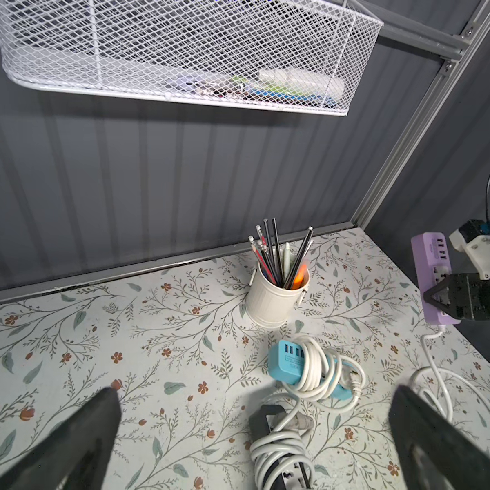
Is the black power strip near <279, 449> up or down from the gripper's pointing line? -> down
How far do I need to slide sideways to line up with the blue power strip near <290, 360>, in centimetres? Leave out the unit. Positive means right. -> 5.8
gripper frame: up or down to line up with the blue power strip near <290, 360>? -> down
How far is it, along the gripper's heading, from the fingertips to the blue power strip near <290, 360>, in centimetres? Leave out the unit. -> 24.4
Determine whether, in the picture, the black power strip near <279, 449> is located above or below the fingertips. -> below
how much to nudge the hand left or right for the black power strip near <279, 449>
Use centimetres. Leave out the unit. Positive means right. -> 3.3
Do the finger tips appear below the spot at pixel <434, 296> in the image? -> yes
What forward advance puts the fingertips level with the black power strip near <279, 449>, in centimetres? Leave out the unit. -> 13.4
